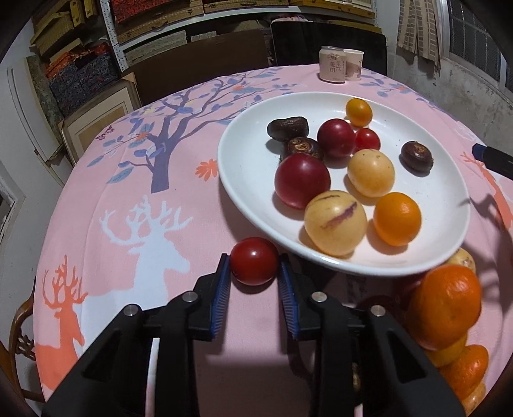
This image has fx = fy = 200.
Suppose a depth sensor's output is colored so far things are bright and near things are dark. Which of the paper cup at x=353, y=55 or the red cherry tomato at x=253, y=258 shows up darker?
the red cherry tomato
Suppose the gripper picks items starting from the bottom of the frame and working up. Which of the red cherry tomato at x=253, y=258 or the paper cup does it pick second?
the paper cup
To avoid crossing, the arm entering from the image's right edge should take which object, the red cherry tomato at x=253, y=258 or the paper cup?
the paper cup
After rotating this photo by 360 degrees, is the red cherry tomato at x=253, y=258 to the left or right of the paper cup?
left
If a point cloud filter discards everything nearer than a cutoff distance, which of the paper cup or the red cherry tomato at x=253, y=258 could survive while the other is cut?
the paper cup
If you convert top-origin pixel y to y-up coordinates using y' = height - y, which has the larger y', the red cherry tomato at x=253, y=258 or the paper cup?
the paper cup
